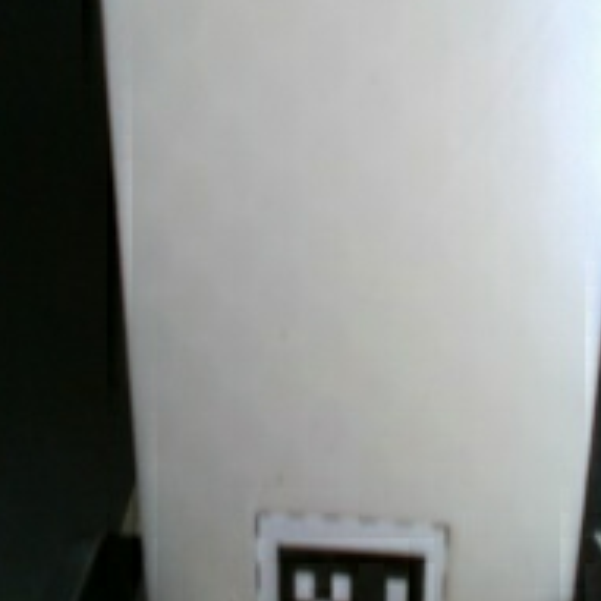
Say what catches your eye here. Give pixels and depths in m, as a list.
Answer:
- cabinet (335, 275): 0.064 m

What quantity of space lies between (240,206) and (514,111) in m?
0.034

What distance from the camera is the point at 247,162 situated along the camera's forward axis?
0.063m

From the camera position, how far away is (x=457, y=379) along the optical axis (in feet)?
0.212

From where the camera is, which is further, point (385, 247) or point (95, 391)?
point (95, 391)

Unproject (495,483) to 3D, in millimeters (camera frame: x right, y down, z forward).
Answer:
(26, 14, 67)

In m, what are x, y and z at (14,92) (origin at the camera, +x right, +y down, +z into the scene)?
(-0.125, -0.051, 0.222)

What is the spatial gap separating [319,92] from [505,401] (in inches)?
1.30

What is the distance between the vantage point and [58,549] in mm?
267

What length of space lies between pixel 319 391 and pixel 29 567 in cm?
26.1

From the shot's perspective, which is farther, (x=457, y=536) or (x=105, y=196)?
(x=105, y=196)

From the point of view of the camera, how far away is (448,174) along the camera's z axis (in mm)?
61

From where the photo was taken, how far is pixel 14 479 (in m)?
0.259

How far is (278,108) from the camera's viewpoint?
0.201ft

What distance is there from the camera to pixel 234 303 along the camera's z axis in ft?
0.215

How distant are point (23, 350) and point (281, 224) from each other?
22.6 cm

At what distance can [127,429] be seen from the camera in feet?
0.835
